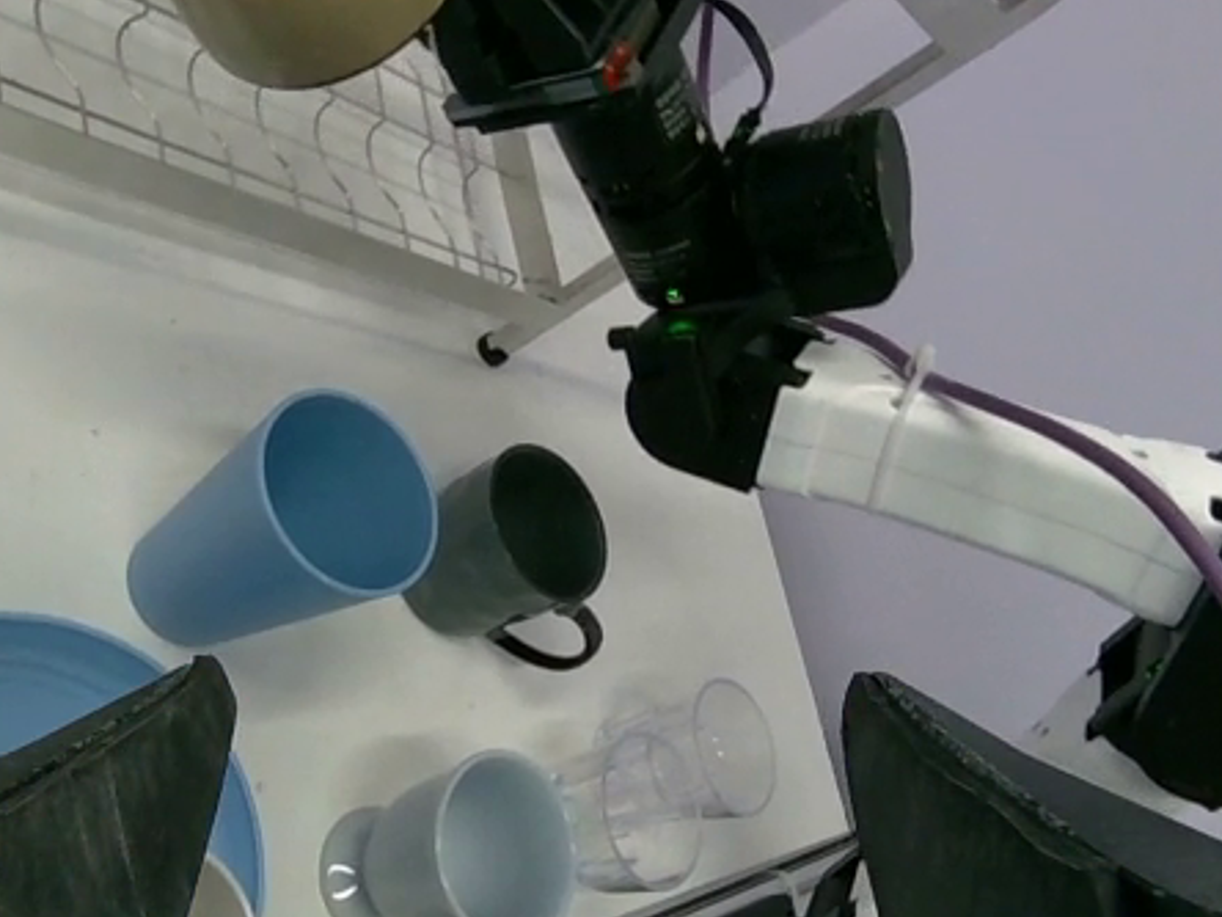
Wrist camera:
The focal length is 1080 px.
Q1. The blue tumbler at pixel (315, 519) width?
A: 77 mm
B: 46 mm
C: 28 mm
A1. A

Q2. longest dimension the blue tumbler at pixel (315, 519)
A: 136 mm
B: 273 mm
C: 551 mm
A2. A

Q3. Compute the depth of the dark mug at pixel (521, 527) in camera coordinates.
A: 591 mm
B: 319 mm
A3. A

